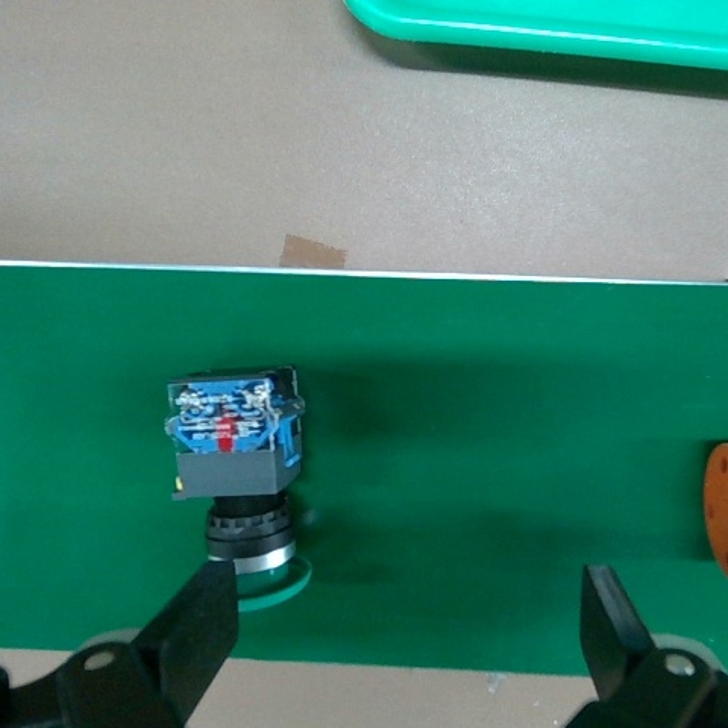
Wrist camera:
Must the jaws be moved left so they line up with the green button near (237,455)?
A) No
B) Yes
B) Yes
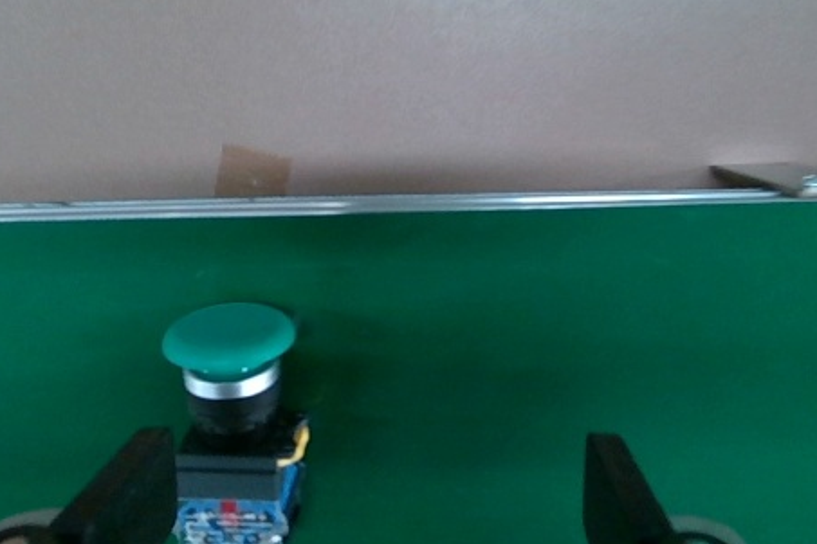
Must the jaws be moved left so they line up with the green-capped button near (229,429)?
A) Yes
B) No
A) Yes
